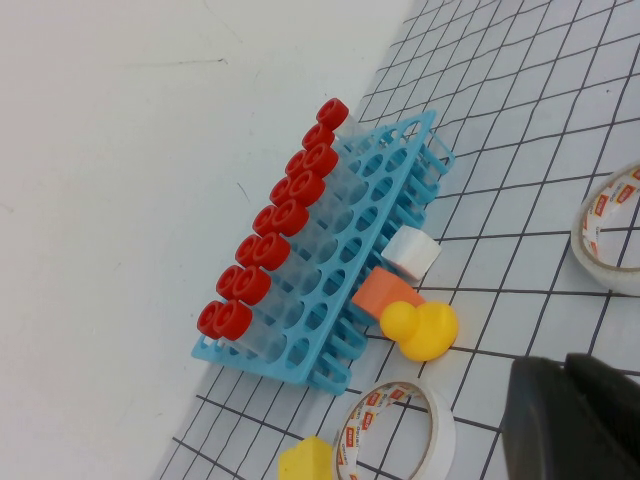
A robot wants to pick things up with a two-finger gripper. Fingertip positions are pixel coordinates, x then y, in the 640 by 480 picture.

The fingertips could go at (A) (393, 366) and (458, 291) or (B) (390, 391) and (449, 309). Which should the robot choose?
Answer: A

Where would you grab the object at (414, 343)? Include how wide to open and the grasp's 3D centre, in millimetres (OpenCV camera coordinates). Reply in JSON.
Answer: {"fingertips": [[391, 368], [463, 291]], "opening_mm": 75, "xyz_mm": [75, 60, 434]}

